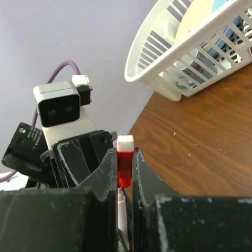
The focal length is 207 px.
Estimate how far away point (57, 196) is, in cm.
3.4
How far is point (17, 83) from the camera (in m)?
0.600
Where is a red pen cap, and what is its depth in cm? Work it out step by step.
Position in the image: (124, 165)
Edge pixels: (124, 136), (127, 187)
Apparent span = √((127 - 124)² + (187 - 136)²) = 51 px
Real span ≈ 3.5 cm
Distance from the camera = focal length · real span / apparent span = 207 · 3.5 / 51 = 14.2 cm
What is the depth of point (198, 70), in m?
0.461
